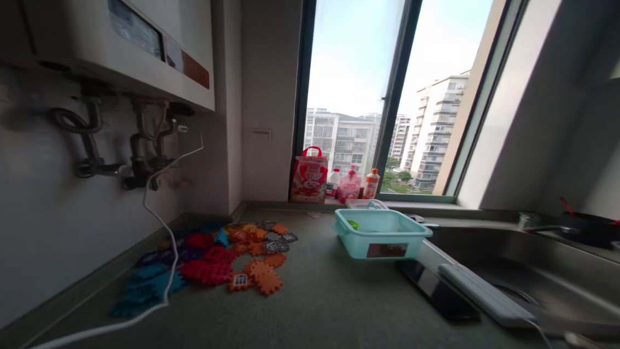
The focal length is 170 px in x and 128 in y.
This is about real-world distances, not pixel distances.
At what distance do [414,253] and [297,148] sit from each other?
0.693 meters

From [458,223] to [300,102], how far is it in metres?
1.021

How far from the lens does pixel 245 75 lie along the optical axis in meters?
0.619

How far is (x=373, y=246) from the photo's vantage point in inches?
20.10

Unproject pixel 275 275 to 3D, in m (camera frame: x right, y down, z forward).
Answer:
(-0.086, 0.320, 0.415)

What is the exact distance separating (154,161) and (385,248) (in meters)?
0.737

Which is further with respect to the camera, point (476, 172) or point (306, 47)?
point (476, 172)

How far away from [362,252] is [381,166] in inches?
22.91

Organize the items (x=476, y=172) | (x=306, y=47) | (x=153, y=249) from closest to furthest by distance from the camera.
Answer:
(x=153, y=249) → (x=306, y=47) → (x=476, y=172)

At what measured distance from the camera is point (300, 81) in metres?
0.731

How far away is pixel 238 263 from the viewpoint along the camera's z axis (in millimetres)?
445

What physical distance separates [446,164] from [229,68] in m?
1.289

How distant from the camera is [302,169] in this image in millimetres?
725

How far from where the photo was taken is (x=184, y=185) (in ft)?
1.873

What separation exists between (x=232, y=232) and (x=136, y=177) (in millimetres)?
354

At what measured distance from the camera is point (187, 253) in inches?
17.67

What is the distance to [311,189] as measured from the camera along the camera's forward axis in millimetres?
797

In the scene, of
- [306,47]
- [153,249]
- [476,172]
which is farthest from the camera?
[476,172]

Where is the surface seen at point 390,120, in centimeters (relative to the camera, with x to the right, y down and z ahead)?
(38.2, -34.6, 84.6)

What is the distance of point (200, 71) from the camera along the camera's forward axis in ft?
1.250

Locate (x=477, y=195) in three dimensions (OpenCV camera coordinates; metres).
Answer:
(0.828, 0.134, 0.949)

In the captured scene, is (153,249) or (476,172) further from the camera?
(476,172)
